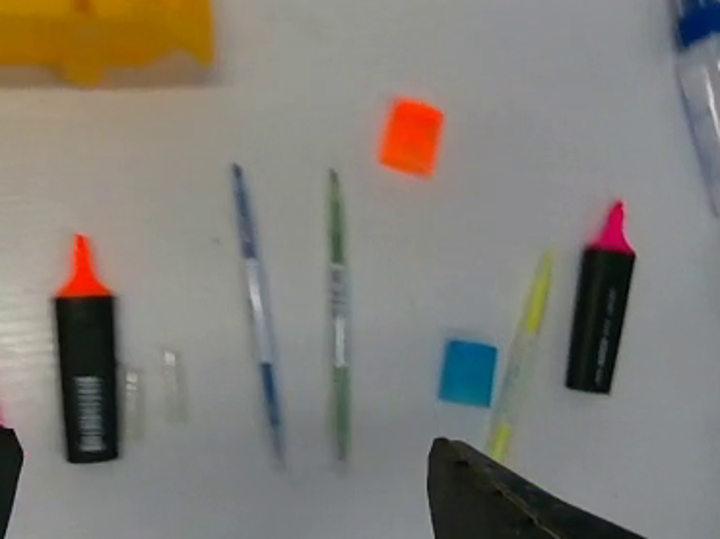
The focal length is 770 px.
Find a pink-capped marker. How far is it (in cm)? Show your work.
Pixel: (600, 305)
Edges: (586, 392), (618, 201)
Span in pixels = √((618 - 586)² + (392 - 201)²) = 194 px
Real span ≈ 10.0 cm
Distance from the camera = focal length × real span / span in pixels = 770 × 10.0 / 194 = 39.7 cm
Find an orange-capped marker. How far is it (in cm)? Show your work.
Pixel: (86, 369)
Edges: (80, 235), (93, 461)
Span in pixels = √((93 - 80)² + (461 - 235)²) = 226 px
Real span ≈ 10.0 cm
Distance from the camera = focal length × real span / span in pixels = 770 × 10.0 / 226 = 34.1 cm
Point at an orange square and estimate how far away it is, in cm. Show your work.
Pixel: (412, 136)
Edges: (404, 172), (417, 100)
Span in pixels = √((417 - 404)² + (172 - 100)²) = 73 px
Real span ≈ 3.6 cm
Distance from the camera = focal length × real span / span in pixels = 770 × 3.6 / 73 = 38.0 cm
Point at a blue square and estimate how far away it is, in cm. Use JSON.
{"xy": [468, 371], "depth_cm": 37.6}
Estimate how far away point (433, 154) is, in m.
0.373
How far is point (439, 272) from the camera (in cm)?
37.7
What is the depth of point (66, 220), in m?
0.341
